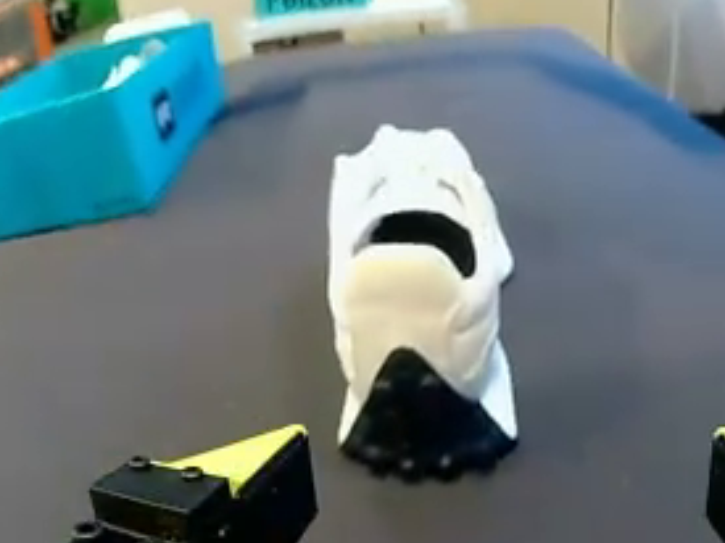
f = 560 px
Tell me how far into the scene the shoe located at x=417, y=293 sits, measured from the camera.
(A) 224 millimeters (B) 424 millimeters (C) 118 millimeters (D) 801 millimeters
A

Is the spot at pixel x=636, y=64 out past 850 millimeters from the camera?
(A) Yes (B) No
A

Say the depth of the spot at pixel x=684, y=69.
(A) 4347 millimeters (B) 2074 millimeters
B

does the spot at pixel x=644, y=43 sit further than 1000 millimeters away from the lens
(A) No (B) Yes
B

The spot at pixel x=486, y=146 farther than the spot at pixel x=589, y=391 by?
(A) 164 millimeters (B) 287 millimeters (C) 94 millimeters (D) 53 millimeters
B

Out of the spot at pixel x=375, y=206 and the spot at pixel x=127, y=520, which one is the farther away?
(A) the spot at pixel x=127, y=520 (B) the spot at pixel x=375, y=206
B

